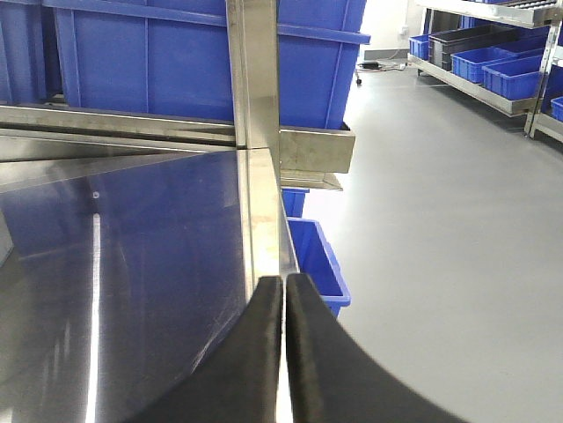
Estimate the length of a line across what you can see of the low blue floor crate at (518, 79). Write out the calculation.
Real size ≈ 38.3 cm
Opposite edges: (484, 85), (539, 76)
Size in pixels = √((539 − 484)² + (85 − 76)²) = 56 px
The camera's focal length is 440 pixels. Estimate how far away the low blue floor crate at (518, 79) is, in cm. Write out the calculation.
Distance = focal length × real size / size in pixels = 440 × 38.3 / 56 = 300.9 cm
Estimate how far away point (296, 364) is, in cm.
8.8
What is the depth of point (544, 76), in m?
2.751
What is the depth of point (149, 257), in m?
0.394
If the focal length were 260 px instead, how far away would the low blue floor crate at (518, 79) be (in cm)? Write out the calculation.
Distance = focal length × real size / size in pixels = 260 × 38.3 / 56 = 177.8 cm
